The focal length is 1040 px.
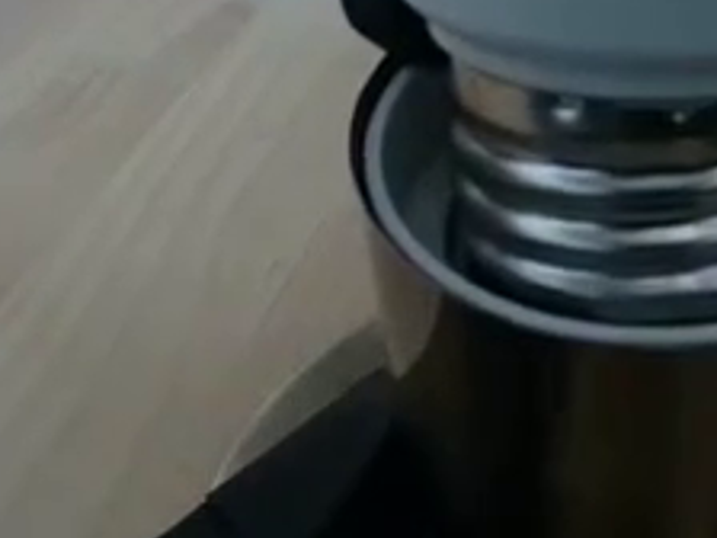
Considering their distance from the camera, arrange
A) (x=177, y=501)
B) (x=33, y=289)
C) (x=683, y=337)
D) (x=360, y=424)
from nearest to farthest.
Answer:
1. (x=683, y=337)
2. (x=360, y=424)
3. (x=177, y=501)
4. (x=33, y=289)

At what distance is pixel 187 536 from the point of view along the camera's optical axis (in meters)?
0.072

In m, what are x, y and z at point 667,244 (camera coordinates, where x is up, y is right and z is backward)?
(0.002, 0.020, -0.065)

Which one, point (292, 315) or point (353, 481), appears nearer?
point (353, 481)

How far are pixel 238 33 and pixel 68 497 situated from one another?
0.121 meters

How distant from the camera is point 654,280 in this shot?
6.6cm

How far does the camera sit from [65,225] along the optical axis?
0.651ft

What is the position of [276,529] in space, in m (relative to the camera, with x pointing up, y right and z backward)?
(-0.017, -0.005, -0.071)

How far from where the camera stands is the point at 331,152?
204 mm

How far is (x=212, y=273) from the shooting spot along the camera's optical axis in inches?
7.26

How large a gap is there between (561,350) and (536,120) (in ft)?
0.048

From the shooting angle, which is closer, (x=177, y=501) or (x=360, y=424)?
(x=360, y=424)

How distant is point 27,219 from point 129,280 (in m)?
0.028

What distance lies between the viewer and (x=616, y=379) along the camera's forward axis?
0.065 metres

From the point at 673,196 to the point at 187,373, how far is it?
0.117m

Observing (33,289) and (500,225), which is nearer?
(500,225)

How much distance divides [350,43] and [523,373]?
17.4cm

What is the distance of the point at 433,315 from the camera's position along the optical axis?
7.2cm

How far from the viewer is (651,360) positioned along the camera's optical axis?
0.063 metres

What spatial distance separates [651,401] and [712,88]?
0.021m

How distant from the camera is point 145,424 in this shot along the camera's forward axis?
163 mm

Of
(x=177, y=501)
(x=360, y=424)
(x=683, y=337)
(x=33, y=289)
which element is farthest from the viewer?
(x=33, y=289)

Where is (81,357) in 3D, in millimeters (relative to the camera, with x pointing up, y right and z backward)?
(-14, -43, -174)
